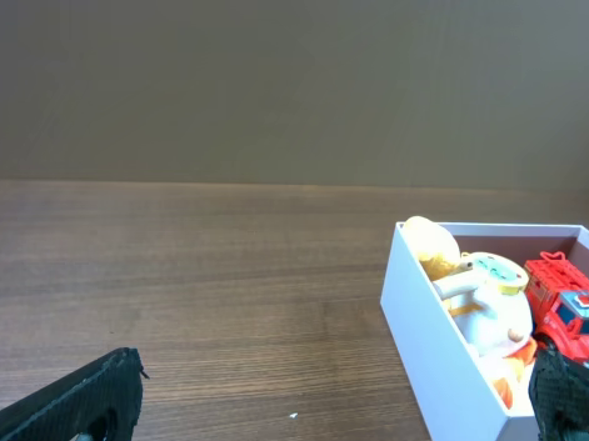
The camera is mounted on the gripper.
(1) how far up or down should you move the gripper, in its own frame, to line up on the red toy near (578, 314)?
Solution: 12.4 cm down
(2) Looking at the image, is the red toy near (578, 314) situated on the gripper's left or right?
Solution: Right
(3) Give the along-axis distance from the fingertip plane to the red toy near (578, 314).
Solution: 17.6 cm
